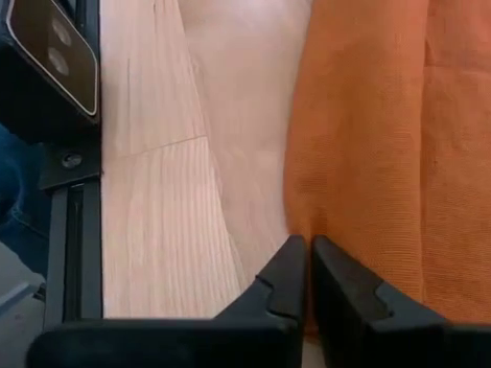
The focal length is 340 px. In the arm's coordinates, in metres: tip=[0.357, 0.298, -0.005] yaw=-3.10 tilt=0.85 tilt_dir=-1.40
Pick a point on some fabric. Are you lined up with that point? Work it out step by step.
Fabric: at (447, 174)
Where the gripper would land if it went straight down: (310, 250)
Error right in the picture ≈ 0.050 m
Error up in the picture ≈ 0.027 m
Picture right, in the arm's axes = (cos(yaw), sin(yaw)) = (cos(-3.10), sin(-3.10)) = (-0.999, -0.042)
Picture up, in the arm's axes = (-sin(yaw), cos(yaw)) = (0.042, -0.999)
Move = error right × picture right + error up × picture up = 0.050 × (-0.999, -0.042) + 0.027 × (0.042, -0.999) = (-0.049, -0.029) m
Target = tip + move = (0.357, 0.298) + (-0.049, -0.029) = (0.308, 0.269) m
Length of the move = √((-0.049)² + (-0.029)²) = 0.057 m
Lined up (within 0.02 m)? 0.057 ≥ 0.02, so no
